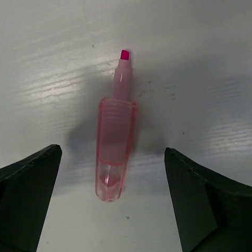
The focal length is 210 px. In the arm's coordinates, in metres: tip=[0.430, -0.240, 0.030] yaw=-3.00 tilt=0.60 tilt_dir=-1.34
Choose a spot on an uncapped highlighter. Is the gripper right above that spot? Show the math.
Uncapped highlighter: at (113, 152)
Where the gripper would land: (111, 149)
Error right in the picture ≈ 0.002 m
Error up in the picture ≈ -0.003 m
Picture right, in the arm's axes = (cos(yaw), sin(yaw)) = (cos(-3.00), sin(-3.00)) = (-0.990, -0.141)
Picture up, in the arm's axes = (-sin(yaw), cos(yaw)) = (0.141, -0.990)
Move = error right × picture right + error up × picture up = 0.002 × (-0.990, -0.141) + (-0.003) × (0.141, -0.990) = (-0.002, 0.003) m
New position = tip + move = (0.430, -0.240) + (-0.002, 0.003) = (0.428, -0.237) m
Length of the move = √((-0.002)² + 0.003²) = 0.004 m
Lined up (within 0.02 m)? 0.004 < 0.02, so yes
